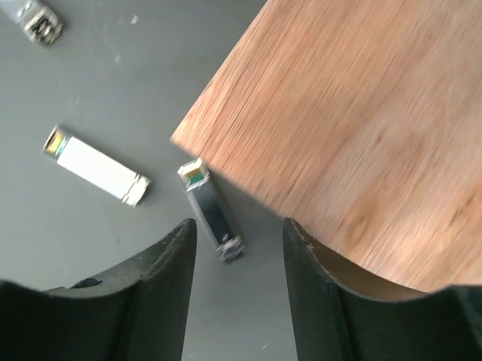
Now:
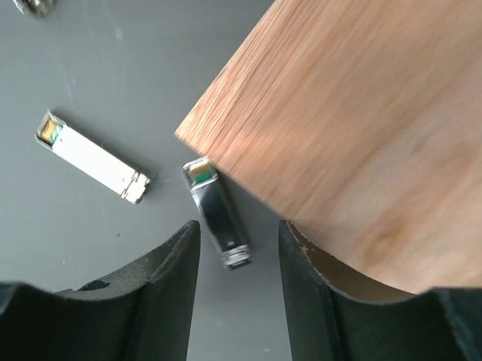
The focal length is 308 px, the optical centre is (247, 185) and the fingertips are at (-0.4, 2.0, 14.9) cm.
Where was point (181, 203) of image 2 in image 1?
[177, 205]
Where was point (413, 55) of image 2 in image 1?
[365, 64]
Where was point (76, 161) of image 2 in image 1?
[79, 171]
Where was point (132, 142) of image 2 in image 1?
[131, 151]
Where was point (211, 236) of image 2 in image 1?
[206, 233]
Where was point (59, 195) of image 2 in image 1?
[61, 205]
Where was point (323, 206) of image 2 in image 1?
[304, 196]
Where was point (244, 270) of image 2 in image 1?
[239, 264]
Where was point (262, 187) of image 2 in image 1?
[250, 181]
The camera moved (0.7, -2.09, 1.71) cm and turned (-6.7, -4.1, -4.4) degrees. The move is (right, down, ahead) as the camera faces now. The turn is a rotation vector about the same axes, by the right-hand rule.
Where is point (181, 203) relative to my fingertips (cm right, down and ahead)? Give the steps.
Match in image 1: (177, 205)
Lens distortion: small
With the camera's turn undone = (177, 205) rotated by (6.7, 4.1, 4.4) degrees = (200, 164)
Shift in y = 164 - 203 = -39 px
Pixels from centre = 164 - 185 = -21 px
Depth = (focal length · move down - pixels from centre · move ahead) / shift = (308 · (-2.09) - (-21) · 1.71) / (-39) = (-643.72 - (-35.91)) / (-39) = -607.81 / (-39) = 15.6 cm
Right of the camera = (x - centre x) · depth / focal length = (181 - 247) · 15.6 / 308 = -3.3 cm
Down from the camera = (y - centre y) · depth / focal length = (203 - 185) · 15.6 / 308 = 0.9 cm
From the fingertips = (right, down, depth) - fingertips = (-3.3, 0.9, 15.6) - (-0.4, 2.0, 14.9) = (-2.9, -1.1, 0.7) cm
Would the fingertips close on that exact spot? maybe
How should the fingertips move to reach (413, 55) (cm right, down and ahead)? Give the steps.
Match in image 1: (365, 64)
Lens distortion: small
With the camera's turn undone = (365, 64) rotated by (6.7, 4.1, 4.4) degrees = (410, 27)
Shift in y = 27 - 55 = -28 px
Pixels from centre = 27 - 185 = -158 px
Depth = (focal length · move down - pixels from centre · move ahead) / shift = (308 · (-2.09) - (-158) · 1.71) / (-28) = (-643.72 - (-270.18)) / (-28) = -373.54 / (-28) = 13.3 cm
Right of the camera ≈ 7.3 cm
Down from the camera ≈ -5.7 cm
From the fingertips = (right, down, depth) - fingertips = (7.3, -5.7, 13.3) - (-0.4, 2.0, 14.9) = (7.7, -7.7, -1.6) cm
Would the fingertips close on that exact spot? no
